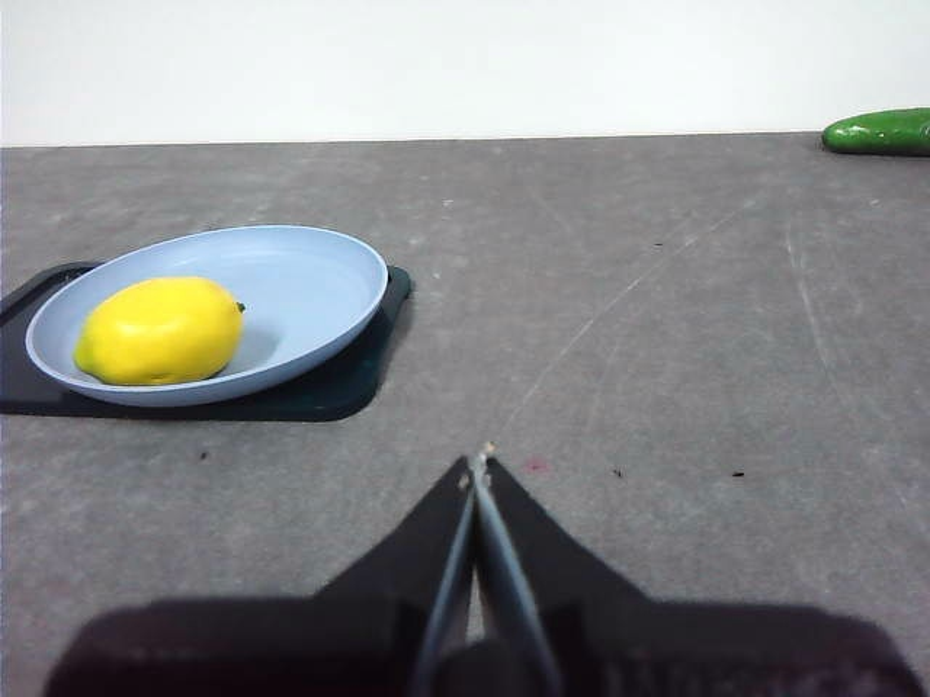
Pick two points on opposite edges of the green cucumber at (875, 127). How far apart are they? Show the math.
Actual span: about 3.9 cm
Opposite edges: (875, 112), (875, 154)
Span in pixels = 154 - 112 = 42 px
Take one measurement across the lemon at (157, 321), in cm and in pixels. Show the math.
Actual span: about 5.6 cm
Opposite edges: (157, 278), (157, 385)
Span in pixels = 385 - 278 = 107 px
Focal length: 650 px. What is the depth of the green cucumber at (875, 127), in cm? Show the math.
Distance = focal length * actual span / span in pixels = 650 * 3.9 / 42 = 60.4 cm
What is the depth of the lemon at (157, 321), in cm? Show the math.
Distance = focal length * actual span / span in pixels = 650 * 5.6 / 107 = 34.0 cm
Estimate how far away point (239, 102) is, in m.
0.735
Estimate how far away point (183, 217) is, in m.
0.572
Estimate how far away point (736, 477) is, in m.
0.287
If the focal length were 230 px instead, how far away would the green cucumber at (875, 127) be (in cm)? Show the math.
Distance = focal length * actual span / span in pixels = 230 * 3.9 / 42 = 21.4 cm
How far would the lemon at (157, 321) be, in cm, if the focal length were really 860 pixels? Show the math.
Distance = focal length * actual span / span in pixels = 860 * 5.6 / 107 = 45.0 cm
